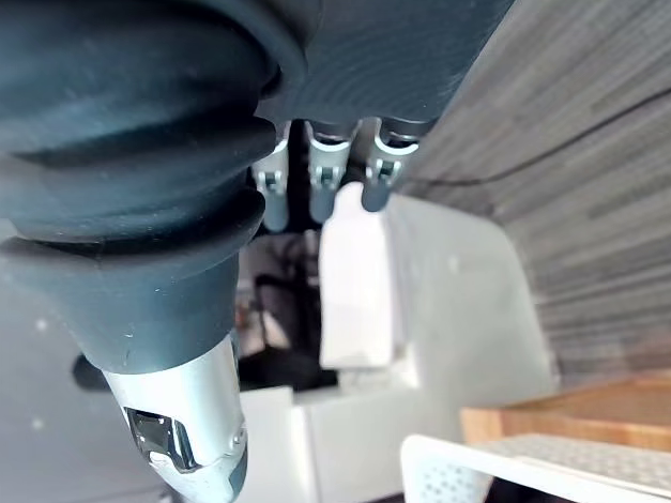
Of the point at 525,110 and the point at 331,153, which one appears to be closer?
the point at 331,153

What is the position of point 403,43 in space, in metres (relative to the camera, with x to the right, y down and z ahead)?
(0.014, -0.043, 0.069)

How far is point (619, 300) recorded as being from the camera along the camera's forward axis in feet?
2.110

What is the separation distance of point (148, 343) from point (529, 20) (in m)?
1.012

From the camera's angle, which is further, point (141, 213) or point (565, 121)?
point (565, 121)

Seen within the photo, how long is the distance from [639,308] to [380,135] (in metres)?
0.747

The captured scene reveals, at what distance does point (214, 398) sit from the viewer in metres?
0.102

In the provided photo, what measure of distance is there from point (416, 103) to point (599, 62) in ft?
2.626

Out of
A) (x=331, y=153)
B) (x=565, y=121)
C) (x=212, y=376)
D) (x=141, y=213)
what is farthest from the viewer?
(x=565, y=121)

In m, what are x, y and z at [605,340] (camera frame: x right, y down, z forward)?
(0.551, 0.184, 0.670)

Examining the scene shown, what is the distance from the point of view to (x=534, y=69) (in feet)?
2.509

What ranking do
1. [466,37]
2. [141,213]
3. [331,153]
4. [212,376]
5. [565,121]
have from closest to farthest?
[141,213] < [466,37] < [212,376] < [331,153] < [565,121]

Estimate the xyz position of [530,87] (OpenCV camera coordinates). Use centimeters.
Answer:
(44.7, -37.7, 77.5)

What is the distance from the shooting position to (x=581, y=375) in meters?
0.713

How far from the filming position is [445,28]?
0.070 metres

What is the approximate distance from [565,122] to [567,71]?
0.338ft

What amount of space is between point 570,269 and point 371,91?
819 millimetres

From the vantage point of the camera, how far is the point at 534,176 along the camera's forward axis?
0.780 metres

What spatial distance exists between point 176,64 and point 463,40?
6.1 centimetres

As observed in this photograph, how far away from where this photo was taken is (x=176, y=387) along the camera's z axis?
0.299 ft

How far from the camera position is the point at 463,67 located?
84 mm

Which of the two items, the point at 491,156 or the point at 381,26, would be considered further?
the point at 491,156

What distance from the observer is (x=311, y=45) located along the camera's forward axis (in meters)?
0.063
